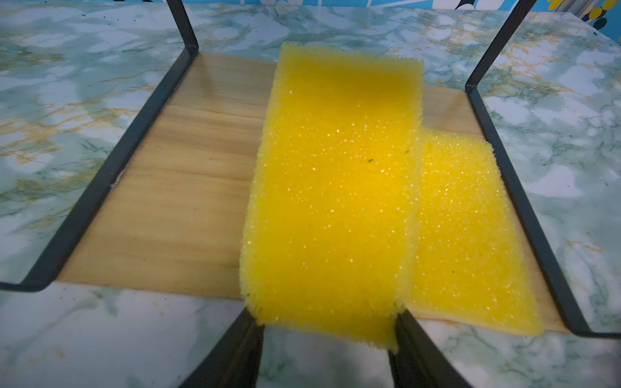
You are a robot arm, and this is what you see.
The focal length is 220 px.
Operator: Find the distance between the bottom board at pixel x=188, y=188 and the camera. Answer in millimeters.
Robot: 141 millimeters
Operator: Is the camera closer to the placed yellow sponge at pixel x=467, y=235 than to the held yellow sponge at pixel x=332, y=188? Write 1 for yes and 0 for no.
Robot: 0
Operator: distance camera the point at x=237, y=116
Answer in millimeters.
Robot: 177 millimeters
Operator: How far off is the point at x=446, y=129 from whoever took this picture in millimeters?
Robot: 194 millimeters
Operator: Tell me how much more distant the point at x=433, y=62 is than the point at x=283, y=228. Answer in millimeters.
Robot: 186 millimeters
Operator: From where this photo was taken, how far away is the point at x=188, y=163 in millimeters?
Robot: 151 millimeters
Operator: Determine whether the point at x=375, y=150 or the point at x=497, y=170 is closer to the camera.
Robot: the point at x=375, y=150
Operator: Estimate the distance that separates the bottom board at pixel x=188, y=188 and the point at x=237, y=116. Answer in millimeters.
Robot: 66 millimeters
